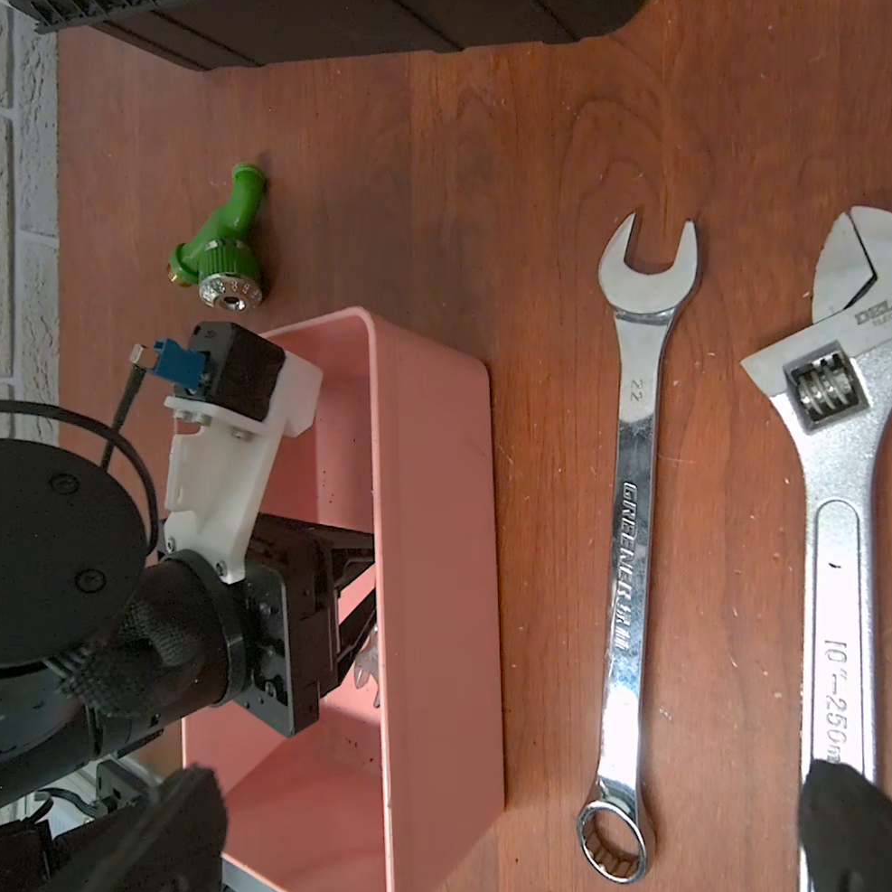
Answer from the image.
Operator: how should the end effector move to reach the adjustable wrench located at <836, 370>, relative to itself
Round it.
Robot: Right by 10cm, then up by 2cm, then forward by 13cm.
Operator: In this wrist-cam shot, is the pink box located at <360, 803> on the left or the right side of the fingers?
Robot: Left.
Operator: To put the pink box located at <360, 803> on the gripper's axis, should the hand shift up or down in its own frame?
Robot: Down.
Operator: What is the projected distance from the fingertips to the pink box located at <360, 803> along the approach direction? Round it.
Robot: 15cm.
